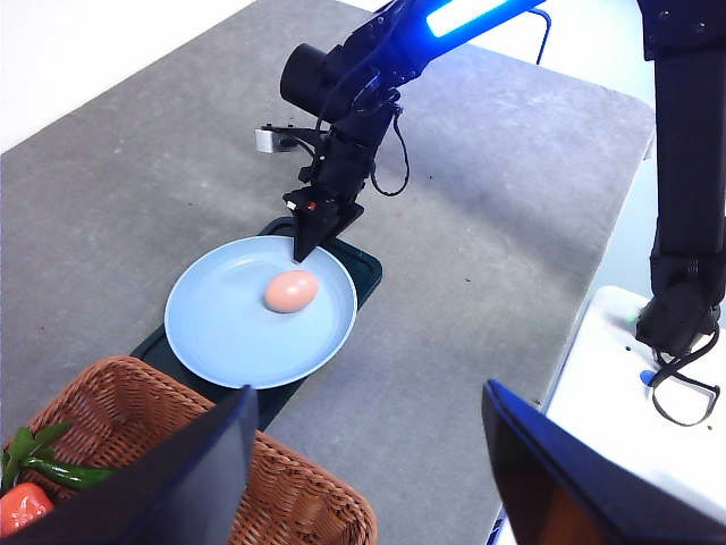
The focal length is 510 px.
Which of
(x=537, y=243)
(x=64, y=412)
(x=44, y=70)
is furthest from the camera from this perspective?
(x=44, y=70)

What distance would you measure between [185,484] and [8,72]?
32.81 inches

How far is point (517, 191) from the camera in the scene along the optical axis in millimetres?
739

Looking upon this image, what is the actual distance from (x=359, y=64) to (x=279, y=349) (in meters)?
0.299

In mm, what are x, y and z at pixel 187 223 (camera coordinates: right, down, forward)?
(-247, -63, 673)

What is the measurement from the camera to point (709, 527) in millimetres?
69

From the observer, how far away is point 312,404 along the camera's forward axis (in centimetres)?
52.2

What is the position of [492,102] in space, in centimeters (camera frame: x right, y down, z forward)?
(19.6, -28.8, 88.0)

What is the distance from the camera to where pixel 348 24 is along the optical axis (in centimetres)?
103.3

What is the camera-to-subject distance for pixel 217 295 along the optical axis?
59.2cm

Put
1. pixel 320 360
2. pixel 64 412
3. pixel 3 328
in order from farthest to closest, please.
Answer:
pixel 3 328, pixel 320 360, pixel 64 412

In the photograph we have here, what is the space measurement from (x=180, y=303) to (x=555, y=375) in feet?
1.365

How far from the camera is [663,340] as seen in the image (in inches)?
21.90

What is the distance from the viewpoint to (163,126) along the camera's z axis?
31.35 inches

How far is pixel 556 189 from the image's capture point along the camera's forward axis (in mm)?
746

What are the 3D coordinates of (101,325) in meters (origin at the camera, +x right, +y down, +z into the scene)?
(-0.303, 0.059, 0.569)

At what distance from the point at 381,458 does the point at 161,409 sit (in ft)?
0.681

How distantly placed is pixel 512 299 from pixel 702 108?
10.93 inches

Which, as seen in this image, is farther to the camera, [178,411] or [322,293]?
[322,293]

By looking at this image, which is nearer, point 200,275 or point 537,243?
point 200,275

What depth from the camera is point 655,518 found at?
71 millimetres

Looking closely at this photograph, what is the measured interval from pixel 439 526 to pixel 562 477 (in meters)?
0.418

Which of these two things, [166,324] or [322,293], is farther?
[322,293]
